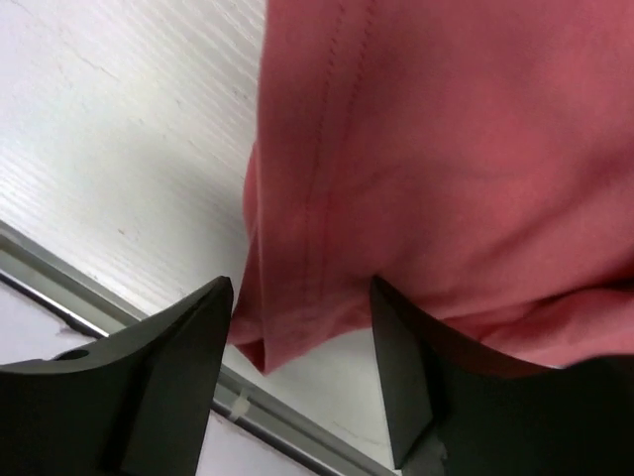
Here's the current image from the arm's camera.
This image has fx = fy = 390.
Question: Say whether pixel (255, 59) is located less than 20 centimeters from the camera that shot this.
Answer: yes

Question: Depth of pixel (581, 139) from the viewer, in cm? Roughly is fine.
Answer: 12 centimeters

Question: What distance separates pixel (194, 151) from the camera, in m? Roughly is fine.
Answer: 0.14 meters

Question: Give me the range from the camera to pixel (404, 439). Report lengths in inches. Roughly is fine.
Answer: 4 inches

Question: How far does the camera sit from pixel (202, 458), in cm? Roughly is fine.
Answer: 24 centimeters

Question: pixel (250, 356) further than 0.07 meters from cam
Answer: yes

